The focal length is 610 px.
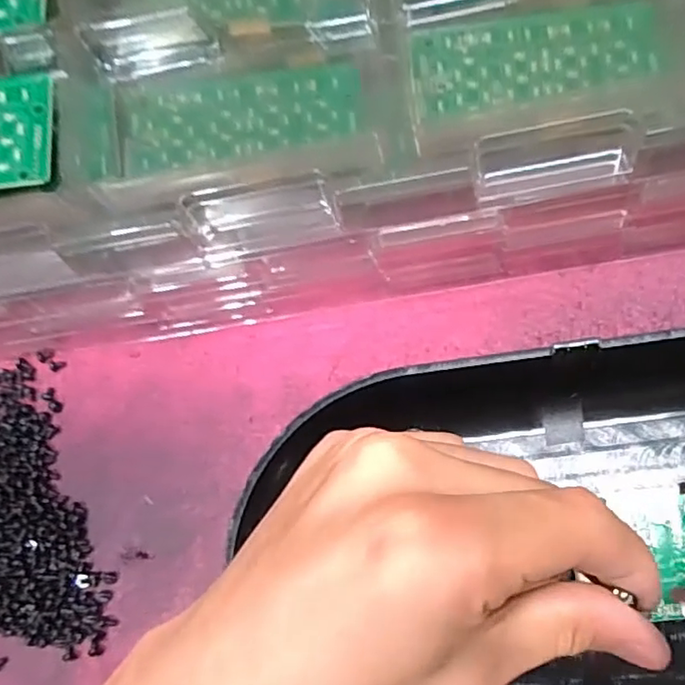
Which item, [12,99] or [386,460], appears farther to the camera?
[12,99]

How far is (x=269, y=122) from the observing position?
0.272 meters

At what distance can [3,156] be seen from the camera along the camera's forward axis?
0.264m

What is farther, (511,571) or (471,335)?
(471,335)

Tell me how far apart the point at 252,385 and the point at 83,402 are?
3.06 inches

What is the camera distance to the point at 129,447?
0.272m

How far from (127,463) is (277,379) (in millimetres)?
74

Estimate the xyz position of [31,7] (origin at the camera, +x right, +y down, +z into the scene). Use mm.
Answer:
(-119, -125, 290)

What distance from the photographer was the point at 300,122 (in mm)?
271

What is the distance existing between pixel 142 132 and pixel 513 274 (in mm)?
159

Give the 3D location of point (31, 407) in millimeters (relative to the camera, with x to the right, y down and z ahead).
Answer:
(-136, 33, 288)

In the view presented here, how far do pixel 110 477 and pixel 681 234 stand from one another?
261 mm

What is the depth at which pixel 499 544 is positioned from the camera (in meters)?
0.113

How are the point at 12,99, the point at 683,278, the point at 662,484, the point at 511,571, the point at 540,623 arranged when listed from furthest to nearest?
the point at 12,99 → the point at 683,278 → the point at 662,484 → the point at 540,623 → the point at 511,571

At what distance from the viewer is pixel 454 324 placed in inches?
10.28

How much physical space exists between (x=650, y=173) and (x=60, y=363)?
25.7 centimetres

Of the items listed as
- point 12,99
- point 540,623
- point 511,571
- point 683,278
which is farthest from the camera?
point 12,99

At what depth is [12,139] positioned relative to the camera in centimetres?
26.6

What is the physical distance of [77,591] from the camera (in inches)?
9.84

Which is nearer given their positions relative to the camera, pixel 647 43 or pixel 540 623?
pixel 540 623

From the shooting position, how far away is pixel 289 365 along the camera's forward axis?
0.891 ft

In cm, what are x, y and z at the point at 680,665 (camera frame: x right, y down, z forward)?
(12.1, 11.5, 18.9)
